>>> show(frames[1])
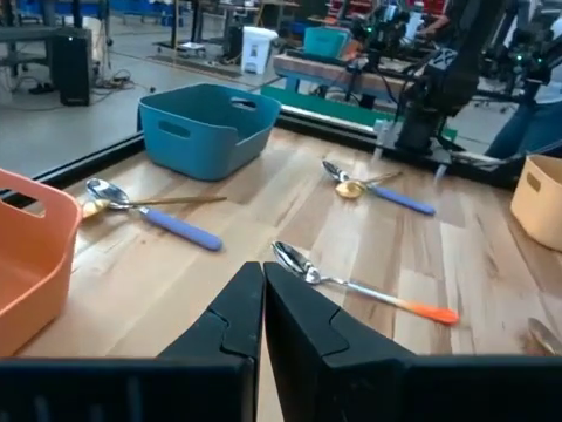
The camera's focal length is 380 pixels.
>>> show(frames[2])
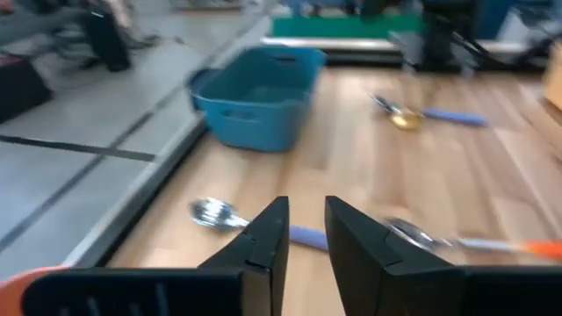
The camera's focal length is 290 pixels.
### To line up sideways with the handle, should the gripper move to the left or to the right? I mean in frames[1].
Left.

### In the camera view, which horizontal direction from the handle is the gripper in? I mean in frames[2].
Left.

